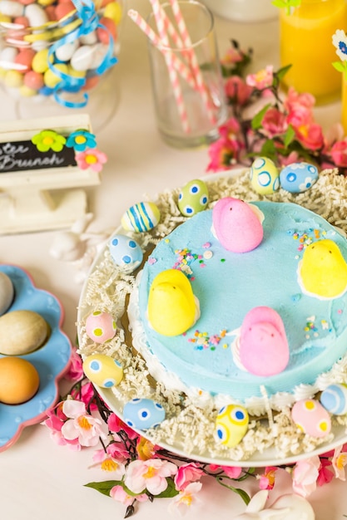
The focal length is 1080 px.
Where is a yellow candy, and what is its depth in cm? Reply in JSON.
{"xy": [171, 303], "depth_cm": 86.6}
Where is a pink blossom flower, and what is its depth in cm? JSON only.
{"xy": [149, 475], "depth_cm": 91.4}
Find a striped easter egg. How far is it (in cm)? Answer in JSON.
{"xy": [141, 217], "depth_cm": 99.1}
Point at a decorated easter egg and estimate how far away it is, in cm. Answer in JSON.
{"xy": [231, 424], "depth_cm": 86.2}
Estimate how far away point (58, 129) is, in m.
1.04
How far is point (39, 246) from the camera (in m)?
1.13
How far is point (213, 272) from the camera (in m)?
0.92
